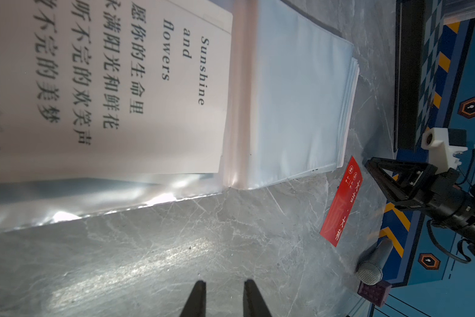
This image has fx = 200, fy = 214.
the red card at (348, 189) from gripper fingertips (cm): 36.7
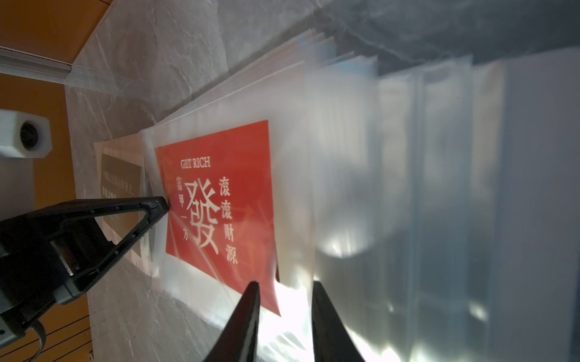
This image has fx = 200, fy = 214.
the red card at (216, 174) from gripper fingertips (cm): 7.8
